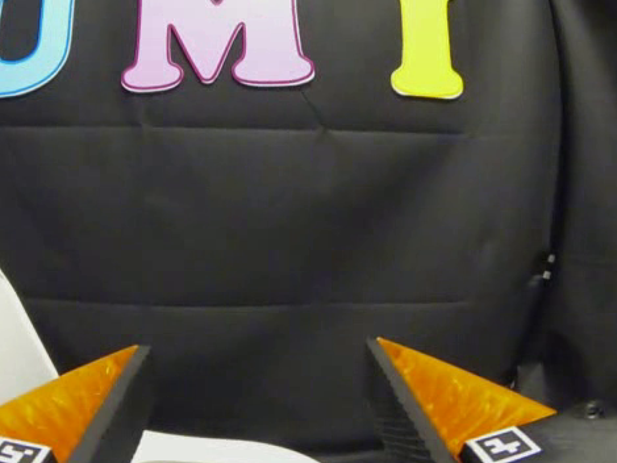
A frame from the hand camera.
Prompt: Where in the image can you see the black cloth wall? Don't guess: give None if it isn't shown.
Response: x=247, y=233

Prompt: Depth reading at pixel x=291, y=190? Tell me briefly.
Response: That's 74.4 centimeters.

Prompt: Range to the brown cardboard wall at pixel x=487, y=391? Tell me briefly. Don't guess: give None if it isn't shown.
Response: None

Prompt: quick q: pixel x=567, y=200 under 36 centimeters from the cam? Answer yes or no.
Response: No.

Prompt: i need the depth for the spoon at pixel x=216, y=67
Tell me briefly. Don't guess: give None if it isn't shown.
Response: None

